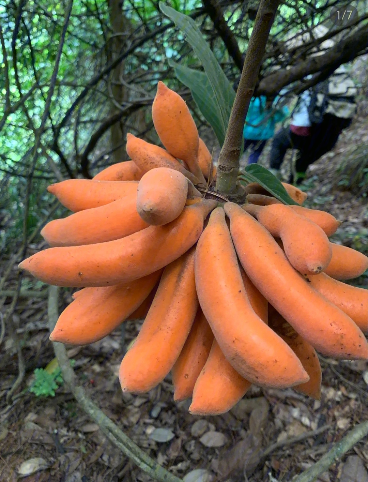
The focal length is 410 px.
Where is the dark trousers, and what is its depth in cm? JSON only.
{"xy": [307, 144], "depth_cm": 422.1}
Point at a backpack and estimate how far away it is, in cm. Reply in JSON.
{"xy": [333, 98], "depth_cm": 361.4}
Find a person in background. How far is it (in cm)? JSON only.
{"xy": [315, 123], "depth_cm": 390.4}
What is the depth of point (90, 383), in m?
2.418
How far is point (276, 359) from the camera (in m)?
1.217
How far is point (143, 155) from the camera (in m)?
1.561
